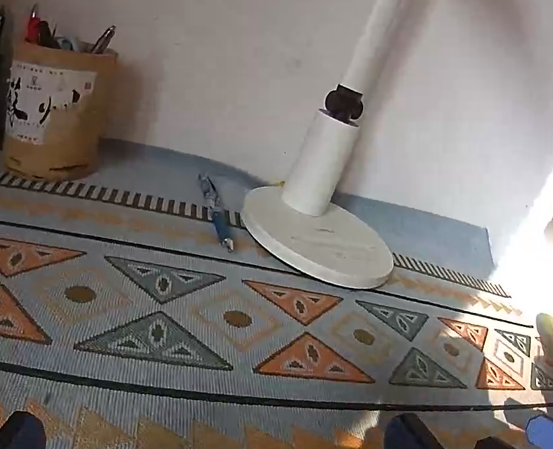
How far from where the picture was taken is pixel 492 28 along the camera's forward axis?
422 millimetres

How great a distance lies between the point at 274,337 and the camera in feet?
0.820

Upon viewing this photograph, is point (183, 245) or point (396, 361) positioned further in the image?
point (183, 245)

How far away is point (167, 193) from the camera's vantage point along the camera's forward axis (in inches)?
14.59

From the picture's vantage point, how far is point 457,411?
0.253 metres

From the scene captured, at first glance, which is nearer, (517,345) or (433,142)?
(517,345)

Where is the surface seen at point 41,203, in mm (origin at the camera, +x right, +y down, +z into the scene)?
(-185, -23, 285)

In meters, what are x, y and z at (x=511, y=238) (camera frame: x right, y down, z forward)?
(0.391, 0.005, 0.594)

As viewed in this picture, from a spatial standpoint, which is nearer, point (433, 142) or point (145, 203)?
point (145, 203)

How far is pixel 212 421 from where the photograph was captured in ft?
0.578

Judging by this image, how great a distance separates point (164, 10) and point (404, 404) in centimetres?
39.9

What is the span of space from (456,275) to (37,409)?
18.88 inches

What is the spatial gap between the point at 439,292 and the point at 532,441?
23.7 cm

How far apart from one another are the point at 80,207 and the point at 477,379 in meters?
0.361

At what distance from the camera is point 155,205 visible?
344mm

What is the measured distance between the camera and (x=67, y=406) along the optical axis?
150mm

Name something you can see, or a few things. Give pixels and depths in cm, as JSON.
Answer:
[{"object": "brown paper-wrapped cup", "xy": [55, 111], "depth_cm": 29.0}, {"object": "patterned cloth", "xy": [151, 385], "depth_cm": 18.1}]

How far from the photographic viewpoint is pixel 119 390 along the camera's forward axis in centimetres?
17.1
